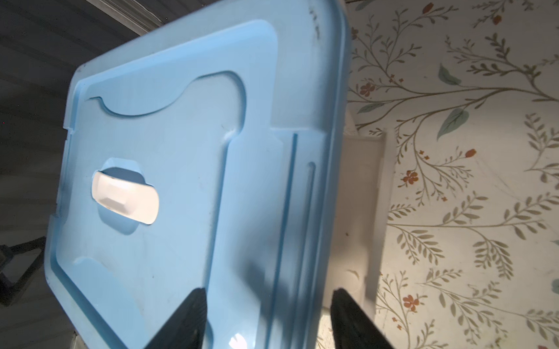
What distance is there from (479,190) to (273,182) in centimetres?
21.0

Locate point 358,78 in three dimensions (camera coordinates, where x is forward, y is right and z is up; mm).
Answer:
(273, 95, 109)

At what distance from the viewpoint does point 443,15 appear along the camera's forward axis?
23.7 centimetres

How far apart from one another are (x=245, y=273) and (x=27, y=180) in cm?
62.2

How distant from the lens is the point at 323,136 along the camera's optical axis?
0.290 feet

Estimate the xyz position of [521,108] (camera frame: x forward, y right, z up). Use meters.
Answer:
(0.199, 0.205, 0.052)

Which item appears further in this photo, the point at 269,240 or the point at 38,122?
the point at 38,122

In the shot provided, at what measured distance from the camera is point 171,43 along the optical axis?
5.74 inches

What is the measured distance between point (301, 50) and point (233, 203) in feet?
0.236

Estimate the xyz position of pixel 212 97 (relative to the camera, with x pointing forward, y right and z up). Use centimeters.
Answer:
(12.5, -3.9, 4.1)

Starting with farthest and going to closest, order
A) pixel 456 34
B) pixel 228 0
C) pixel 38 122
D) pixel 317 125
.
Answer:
pixel 38 122
pixel 456 34
pixel 228 0
pixel 317 125

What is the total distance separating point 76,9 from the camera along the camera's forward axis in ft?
1.482

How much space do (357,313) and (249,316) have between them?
0.048 metres

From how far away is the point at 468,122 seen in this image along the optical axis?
0.705ft

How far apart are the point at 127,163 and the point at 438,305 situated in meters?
0.298

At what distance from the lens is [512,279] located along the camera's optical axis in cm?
18.8

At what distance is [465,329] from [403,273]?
0.057 metres

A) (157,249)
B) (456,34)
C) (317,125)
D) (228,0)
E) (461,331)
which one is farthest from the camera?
(456,34)

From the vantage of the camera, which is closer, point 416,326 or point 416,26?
point 416,326

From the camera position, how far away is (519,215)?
191mm

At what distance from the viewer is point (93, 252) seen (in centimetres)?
19.8

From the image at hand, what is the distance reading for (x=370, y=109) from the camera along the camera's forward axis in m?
0.261

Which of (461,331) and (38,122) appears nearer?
(461,331)
